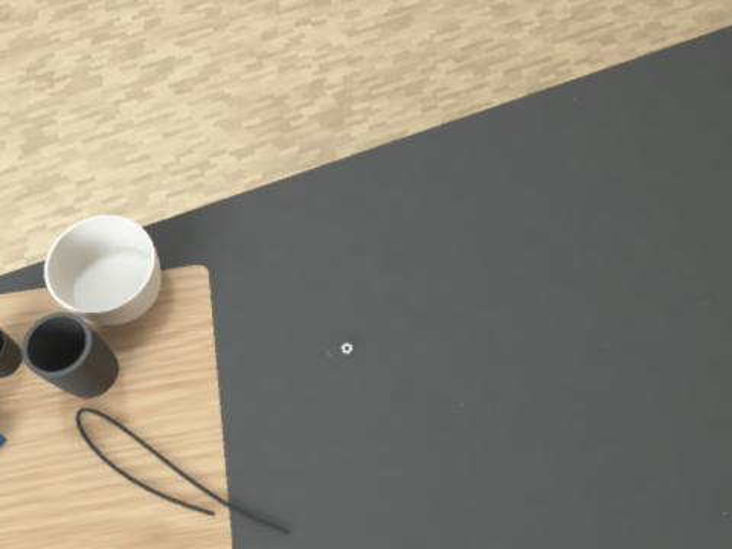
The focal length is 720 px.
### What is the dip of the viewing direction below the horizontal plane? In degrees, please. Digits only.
66

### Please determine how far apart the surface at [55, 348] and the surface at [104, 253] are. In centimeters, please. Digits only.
13.5

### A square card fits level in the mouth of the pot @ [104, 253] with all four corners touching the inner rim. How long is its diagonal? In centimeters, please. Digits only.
11.0

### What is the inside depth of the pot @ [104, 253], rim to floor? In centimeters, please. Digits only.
5.6

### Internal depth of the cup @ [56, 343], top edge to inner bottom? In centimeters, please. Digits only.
8.8

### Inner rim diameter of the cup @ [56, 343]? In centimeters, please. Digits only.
5.6

